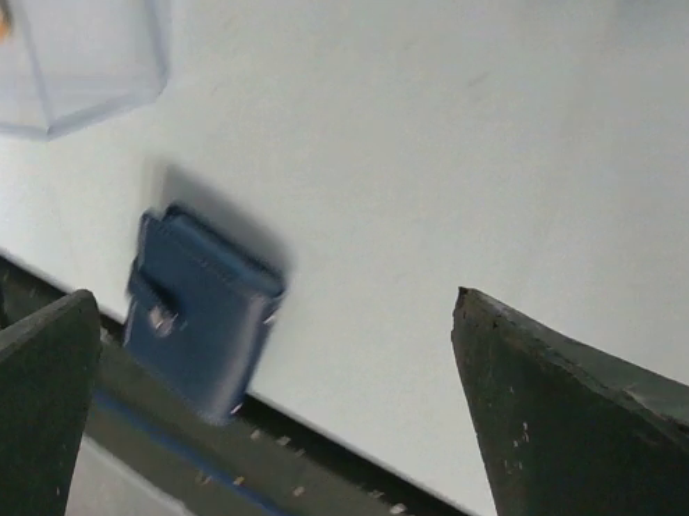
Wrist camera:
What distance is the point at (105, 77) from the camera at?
approx. 26.8 centimeters

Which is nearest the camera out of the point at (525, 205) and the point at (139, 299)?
the point at (525, 205)

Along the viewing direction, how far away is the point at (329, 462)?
approx. 30.8 centimeters

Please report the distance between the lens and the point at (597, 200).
approx. 19.0 centimeters

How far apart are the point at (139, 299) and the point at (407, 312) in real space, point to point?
approx. 14.4 centimeters

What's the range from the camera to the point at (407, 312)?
approx. 24.4 centimeters

